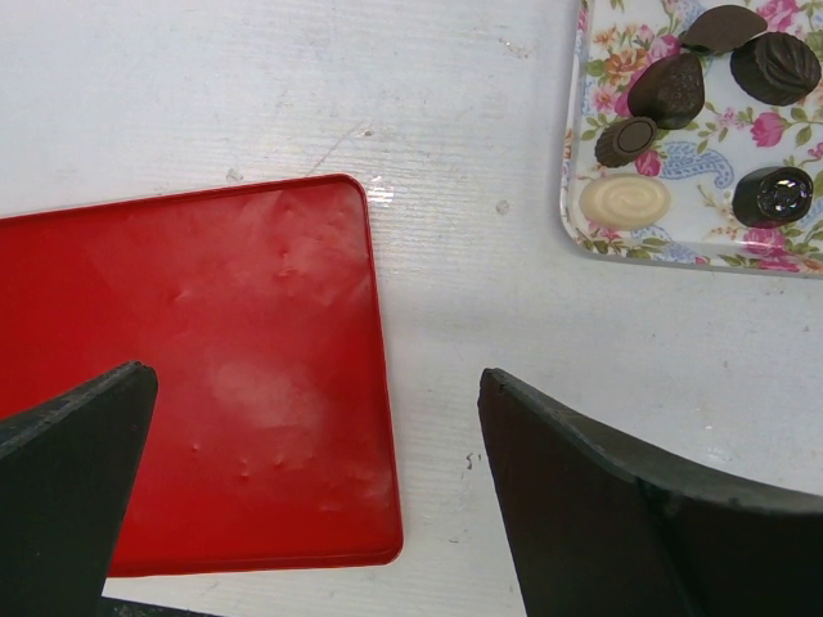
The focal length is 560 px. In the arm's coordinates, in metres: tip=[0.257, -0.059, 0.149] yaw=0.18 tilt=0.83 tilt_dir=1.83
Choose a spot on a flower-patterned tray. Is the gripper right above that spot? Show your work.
Flower-patterned tray: at (818, 135)
Going straight down, the gripper lands at: (349, 333)
Offset right in the picture ~ 0.217 m
Offset up in the picture ~ 0.095 m
Picture right, in the arm's axes = (cos(yaw), sin(yaw)) = (cos(0.18), sin(0.18)) = (0.984, 0.179)
Picture up, in the arm's axes = (-sin(yaw), cos(yaw)) = (-0.179, 0.984)
Move = offset right * picture right + offset up * picture up = 0.217 * (0.984, 0.179) + 0.095 * (-0.179, 0.984) = (0.197, 0.132) m
Target = tip + move = (0.257, -0.059) + (0.197, 0.132) = (0.454, 0.073) m
Distance to move = sqrt(0.197**2 + 0.132**2) = 0.237 m
Lined up (within 0.02 m)? 0.237 >= 0.02, so no
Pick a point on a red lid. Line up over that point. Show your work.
Red lid: at (212, 283)
Going straight down, the gripper lands at: (349, 333)
Offset right in the picture ~ -0.073 m
Offset up in the picture ~ 0.025 m
Picture right, in the arm's axes = (cos(yaw), sin(yaw)) = (cos(0.18), sin(0.18)) = (0.984, 0.179)
Picture up, in the arm's axes = (-sin(yaw), cos(yaw)) = (-0.179, 0.984)
Move = offset right * picture right + offset up * picture up = -0.073 * (0.984, 0.179) + 0.025 * (-0.179, 0.984) = (-0.076, 0.012) m
Target = tip + move = (0.257, -0.059) + (-0.076, 0.012) = (0.181, -0.047) m
Distance to move = sqrt((-0.076)**2 + 0.012**2) = 0.077 m
Already lined up (within 0.02 m)? 0.077 >= 0.02, so no
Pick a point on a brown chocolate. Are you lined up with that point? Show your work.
Brown chocolate: at (666, 97)
Going straight down, the gripper lands at: (349, 333)
Offset right in the picture ~ 0.143 m
Offset up in the picture ~ 0.109 m
Picture right, in the arm's axes = (cos(yaw), sin(yaw)) = (cos(0.18), sin(0.18)) = (0.984, 0.179)
Picture up, in the arm's axes = (-sin(yaw), cos(yaw)) = (-0.179, 0.984)
Move = offset right * picture right + offset up * picture up = 0.143 * (0.984, 0.179) + 0.109 * (-0.179, 0.984) = (0.121, 0.133) m
Target = tip + move = (0.257, -0.059) + (0.121, 0.133) = (0.378, 0.074) m
Distance to move = sqrt(0.121**2 + 0.133**2) = 0.180 m
Lined up (within 0.02 m)? 0.180 >= 0.02, so no
